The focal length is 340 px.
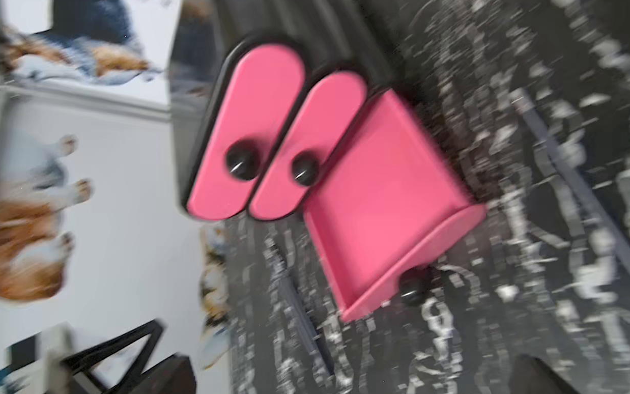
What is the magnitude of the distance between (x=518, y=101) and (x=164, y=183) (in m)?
0.79

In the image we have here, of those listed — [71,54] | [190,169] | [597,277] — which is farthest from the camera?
[71,54]

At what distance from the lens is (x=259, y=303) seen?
23.38 inches

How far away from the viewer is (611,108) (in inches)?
7.28

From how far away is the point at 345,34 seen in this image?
305 millimetres

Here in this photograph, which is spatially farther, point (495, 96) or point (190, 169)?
point (190, 169)

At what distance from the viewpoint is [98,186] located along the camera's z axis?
79.0 centimetres

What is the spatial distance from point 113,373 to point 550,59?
42.9cm

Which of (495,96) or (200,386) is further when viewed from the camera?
(200,386)

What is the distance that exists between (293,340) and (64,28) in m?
0.66

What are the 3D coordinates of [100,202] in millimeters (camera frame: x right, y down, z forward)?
(-446, 7, 781)

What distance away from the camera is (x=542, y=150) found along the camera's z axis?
218 mm

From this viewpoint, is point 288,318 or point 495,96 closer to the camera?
point 495,96

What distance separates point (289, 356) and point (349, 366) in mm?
137

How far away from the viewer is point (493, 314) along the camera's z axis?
9.68 inches

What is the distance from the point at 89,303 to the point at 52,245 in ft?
0.42

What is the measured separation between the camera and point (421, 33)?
0.32 m

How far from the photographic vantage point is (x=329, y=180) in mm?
398

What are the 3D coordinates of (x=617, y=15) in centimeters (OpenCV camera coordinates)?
(18.4, -10.4, 18.3)

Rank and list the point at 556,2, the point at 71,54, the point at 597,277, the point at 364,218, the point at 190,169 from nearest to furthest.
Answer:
the point at 597,277
the point at 556,2
the point at 190,169
the point at 364,218
the point at 71,54

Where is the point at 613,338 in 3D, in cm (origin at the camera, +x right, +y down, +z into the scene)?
(17.4, 7.7, 18.3)

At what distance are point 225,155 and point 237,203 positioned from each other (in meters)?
0.07

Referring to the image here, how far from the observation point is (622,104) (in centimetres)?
18.1
